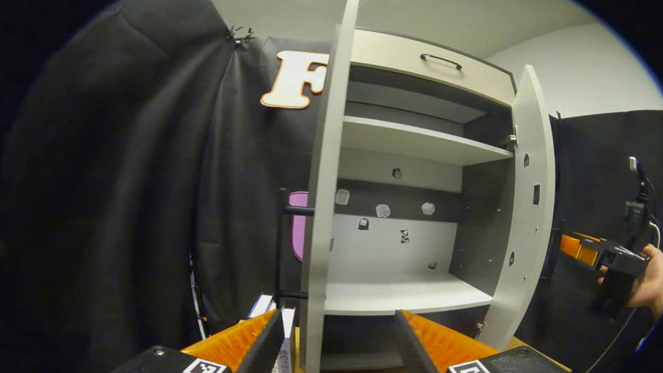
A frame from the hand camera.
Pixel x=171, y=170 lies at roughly 0.554 meters from the camera.
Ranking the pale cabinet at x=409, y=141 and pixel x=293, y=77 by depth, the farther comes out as pixel x=293, y=77.
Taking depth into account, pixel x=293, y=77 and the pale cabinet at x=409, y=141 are 0.525 meters apart.
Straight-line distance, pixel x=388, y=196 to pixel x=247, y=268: 0.559 meters.
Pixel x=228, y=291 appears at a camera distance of 0.719 meters.
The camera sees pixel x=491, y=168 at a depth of 0.562 meters.
